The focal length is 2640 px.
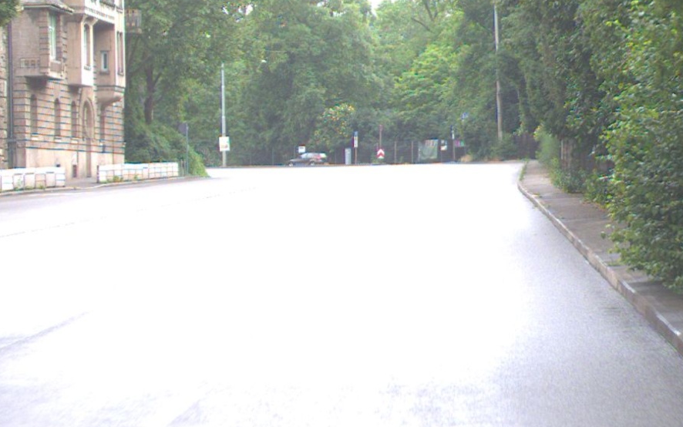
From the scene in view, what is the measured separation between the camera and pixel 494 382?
17.3 metres

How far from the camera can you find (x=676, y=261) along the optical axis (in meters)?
24.0

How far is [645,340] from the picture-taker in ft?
68.2

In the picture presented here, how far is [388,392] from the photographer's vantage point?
54.1 ft

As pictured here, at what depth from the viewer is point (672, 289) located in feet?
82.6
